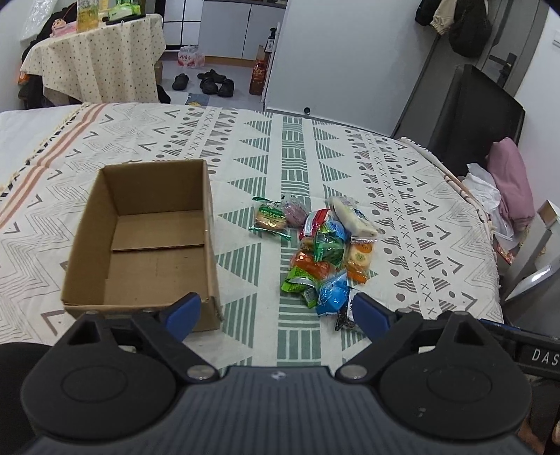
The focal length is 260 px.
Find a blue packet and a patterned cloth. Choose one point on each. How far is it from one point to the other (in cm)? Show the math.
Blue packet: pixel (333, 294), depth ≈ 29.5 cm
Patterned cloth: pixel (315, 150), depth ≈ 56.9 cm
Difference in the image plane ≈ 26.1 cm
Depth difference = 56.9 − 29.5 = 27.4 cm
Total distance = √(difference in the image plane² + depth difference²) = √(26.1² + 27.4²) = 37.8 cm
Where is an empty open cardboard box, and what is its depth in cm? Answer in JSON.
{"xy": [147, 244], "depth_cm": 31.9}
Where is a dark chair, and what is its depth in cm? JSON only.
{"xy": [466, 115], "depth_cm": 57.6}
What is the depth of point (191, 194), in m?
0.344
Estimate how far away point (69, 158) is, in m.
0.421
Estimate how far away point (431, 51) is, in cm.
109.9
